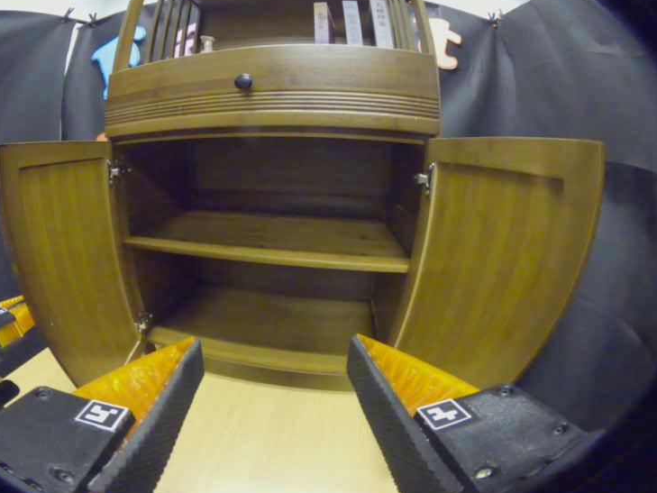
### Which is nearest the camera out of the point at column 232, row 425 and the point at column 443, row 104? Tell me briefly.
The point at column 232, row 425 is nearer the lens.

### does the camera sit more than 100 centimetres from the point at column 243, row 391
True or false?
False

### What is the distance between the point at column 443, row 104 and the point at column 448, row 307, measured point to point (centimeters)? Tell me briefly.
It comes to 85.8 centimetres.

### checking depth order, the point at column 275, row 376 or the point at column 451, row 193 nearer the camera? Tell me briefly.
That's the point at column 451, row 193.

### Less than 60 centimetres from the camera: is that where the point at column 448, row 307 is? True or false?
True

